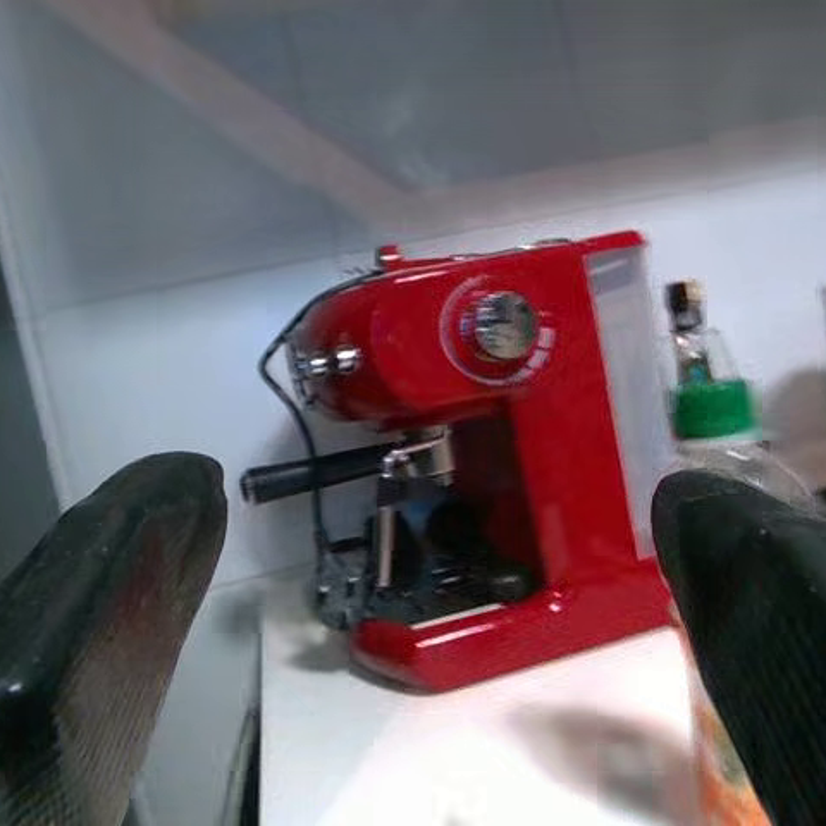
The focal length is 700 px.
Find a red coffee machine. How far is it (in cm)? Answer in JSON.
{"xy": [501, 558], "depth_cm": 51.5}
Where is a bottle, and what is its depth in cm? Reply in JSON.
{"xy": [718, 437], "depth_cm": 24.8}
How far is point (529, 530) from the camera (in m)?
0.475
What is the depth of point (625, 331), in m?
0.473
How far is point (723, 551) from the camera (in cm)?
8.1
